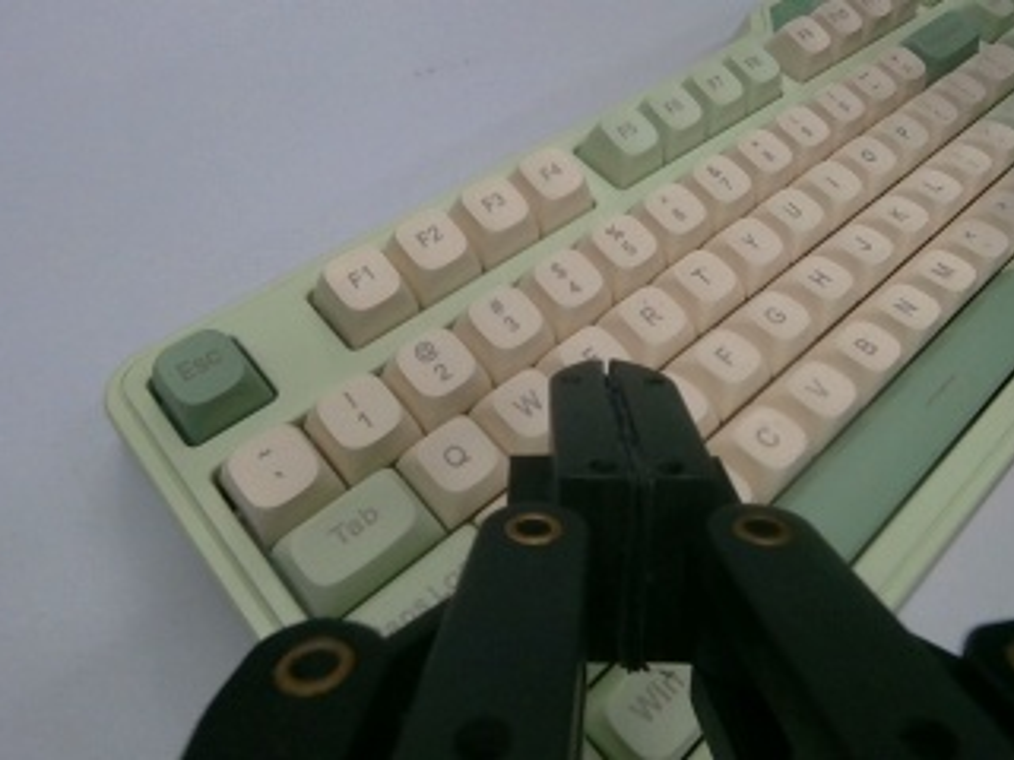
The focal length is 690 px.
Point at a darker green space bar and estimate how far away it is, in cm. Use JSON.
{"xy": [869, 467], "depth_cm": 14.2}
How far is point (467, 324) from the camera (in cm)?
14.9
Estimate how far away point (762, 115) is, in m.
0.208
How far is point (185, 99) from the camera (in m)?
0.243
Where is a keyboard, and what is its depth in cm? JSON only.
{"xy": [857, 229], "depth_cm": 18.0}
